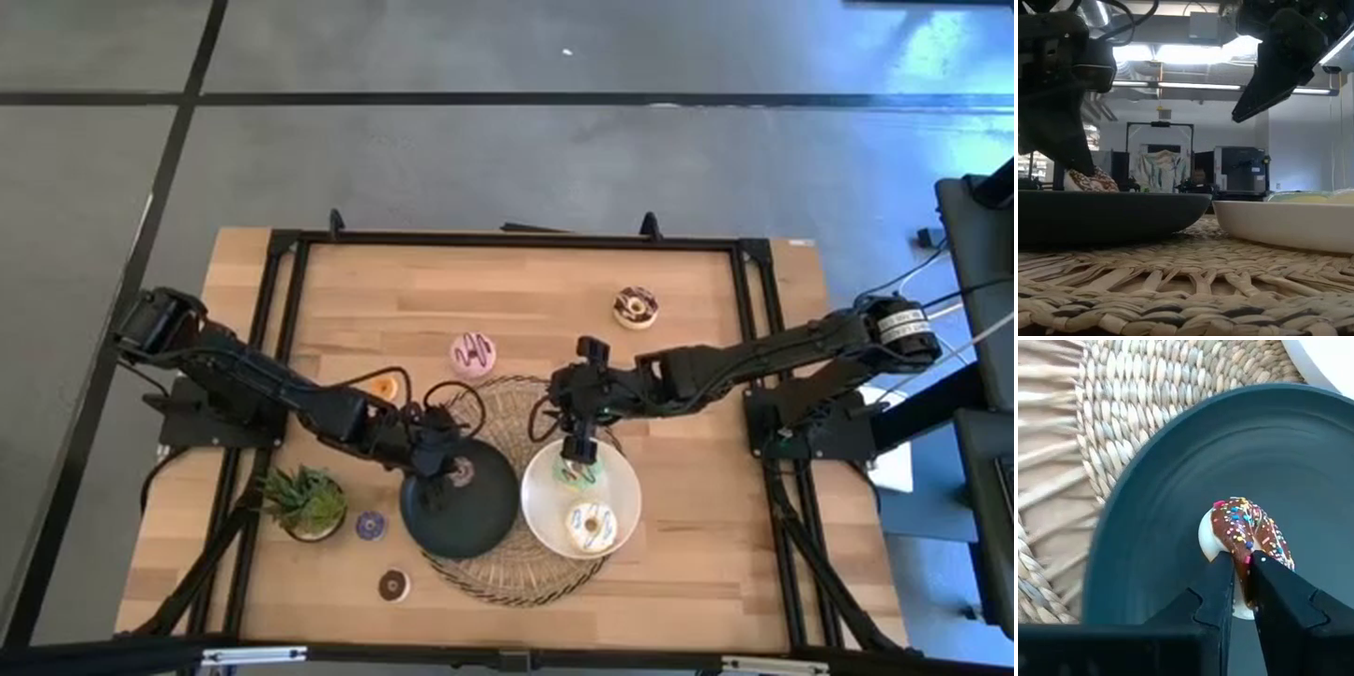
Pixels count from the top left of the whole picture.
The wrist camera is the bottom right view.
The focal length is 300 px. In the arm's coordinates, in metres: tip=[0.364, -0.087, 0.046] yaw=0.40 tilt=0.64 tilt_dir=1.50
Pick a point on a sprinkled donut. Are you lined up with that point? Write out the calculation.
Sprinkled donut: pixel (1248, 540)
Going straight down, the gripper lands at: (1193, 568)
Gap right in the picture ≈ 0.004 m
Gap up in the picture ≈ 0.008 m
Picture right, in the arm's axes = (cos(yaw), sin(yaw)) = (cos(0.40), sin(0.40)) = (0.921, 0.389)
Picture up, in the arm's axes = (-sin(yaw), cos(yaw)) = (-0.389, 0.921)
Move = gap right × picture right + gap up × picture up = 0.004 × (0.921, 0.389) + 0.008 × (-0.389, 0.921) = (0.001, 0.009) m
Target = tip + move = (0.364, -0.087) + (0.001, 0.009) = (0.365, -0.078) m
Length of the move = √(0.001² + 0.009²) = 0.009 m
Lined up (within 0.02 m)? 0.009 < 0.02, so yes
